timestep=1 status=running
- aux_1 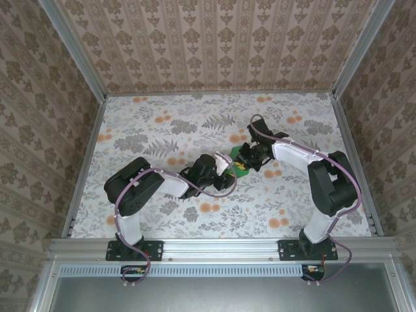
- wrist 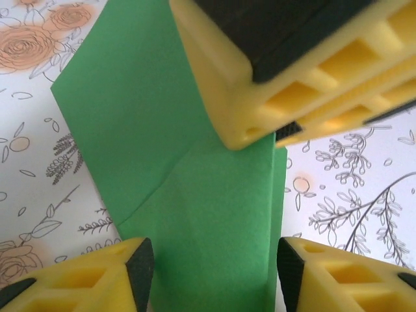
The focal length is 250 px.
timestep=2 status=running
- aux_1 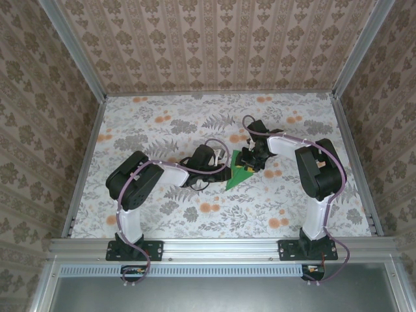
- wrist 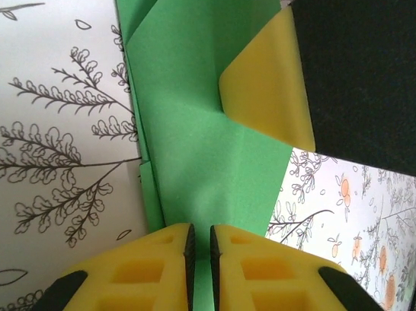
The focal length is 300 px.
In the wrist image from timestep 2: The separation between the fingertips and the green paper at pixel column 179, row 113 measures 4 centimetres.
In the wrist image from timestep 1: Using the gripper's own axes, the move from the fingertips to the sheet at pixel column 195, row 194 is 1 centimetre left, 2 centimetres up and 0 centimetres forward.
